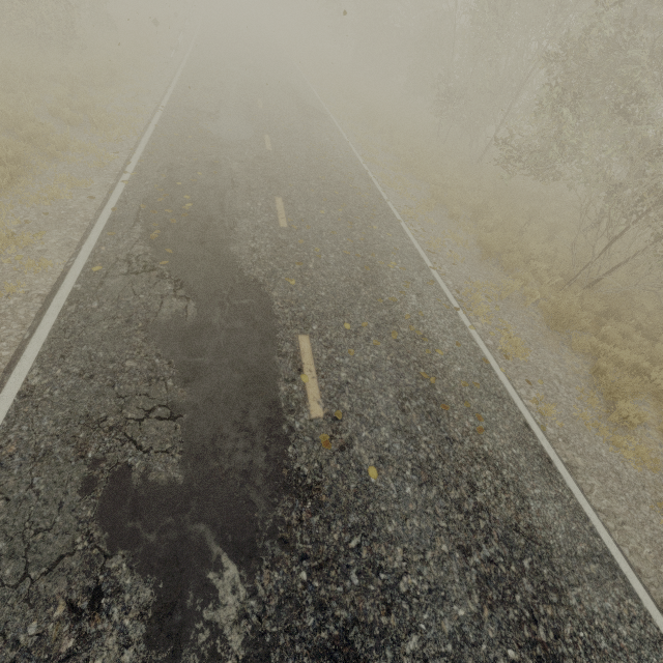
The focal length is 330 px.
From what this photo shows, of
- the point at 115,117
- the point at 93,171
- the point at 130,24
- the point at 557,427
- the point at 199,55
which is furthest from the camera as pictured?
the point at 130,24

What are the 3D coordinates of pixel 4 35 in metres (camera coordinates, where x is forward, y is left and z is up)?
(13.07, 12.89, 11.66)

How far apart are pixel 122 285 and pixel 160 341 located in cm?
145

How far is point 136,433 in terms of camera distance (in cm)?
385

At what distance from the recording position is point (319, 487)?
384 cm

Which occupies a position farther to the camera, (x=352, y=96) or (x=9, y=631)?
(x=352, y=96)

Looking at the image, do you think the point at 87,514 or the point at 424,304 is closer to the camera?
the point at 87,514

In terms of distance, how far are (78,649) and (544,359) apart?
316 inches

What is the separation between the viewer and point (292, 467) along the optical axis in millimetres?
3934

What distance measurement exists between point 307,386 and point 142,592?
8.93ft

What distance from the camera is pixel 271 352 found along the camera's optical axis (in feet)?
16.7

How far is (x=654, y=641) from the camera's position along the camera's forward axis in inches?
142

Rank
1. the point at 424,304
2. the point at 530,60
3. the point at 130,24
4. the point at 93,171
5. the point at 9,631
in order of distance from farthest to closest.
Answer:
1. the point at 130,24
2. the point at 530,60
3. the point at 93,171
4. the point at 424,304
5. the point at 9,631

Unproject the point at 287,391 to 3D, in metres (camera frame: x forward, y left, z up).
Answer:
(4.66, 0.62, -0.84)

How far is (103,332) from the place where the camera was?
475cm

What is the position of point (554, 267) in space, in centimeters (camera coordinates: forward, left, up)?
(1039, -700, 200)

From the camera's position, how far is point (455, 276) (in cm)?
859

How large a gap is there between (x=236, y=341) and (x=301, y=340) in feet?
3.35

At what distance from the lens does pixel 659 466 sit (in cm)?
563

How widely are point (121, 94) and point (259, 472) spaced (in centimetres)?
1531

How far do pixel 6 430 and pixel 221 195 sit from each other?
643 centimetres

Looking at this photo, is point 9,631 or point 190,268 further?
point 190,268

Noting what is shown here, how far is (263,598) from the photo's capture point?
120 inches
